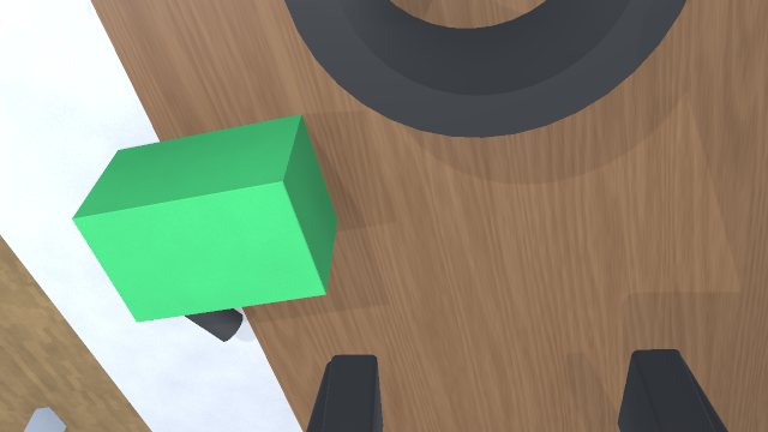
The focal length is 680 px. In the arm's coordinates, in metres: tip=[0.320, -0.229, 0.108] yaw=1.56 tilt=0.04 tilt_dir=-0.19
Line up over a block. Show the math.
Block: at (213, 221)
Going straight down, the gripper lands at: (452, 4)
Error right in the image ≈ -0.079 m
Error up in the image ≈ -0.052 m
Image right, in the arm's axes = (cos(yaw), sin(yaw)) = (cos(1.56), sin(1.56)) = (0.011, 1.000)
Image up, in the arm's axes = (-sin(yaw), cos(yaw)) = (-1.000, 0.011)
Move = error right · image right + error up · image up = -0.079 · (0.011, 1.000) + (-0.052) · (-1.000, 0.011) = (0.051, -0.080) m
Target = tip + move = (0.320, -0.229) + (0.051, -0.080) = (0.371, -0.309) m
Length of the move = √(0.051² + (-0.080)²) = 0.095 m
Already lined up (within 0.02 m)? 0.095 ≥ 0.02, so no
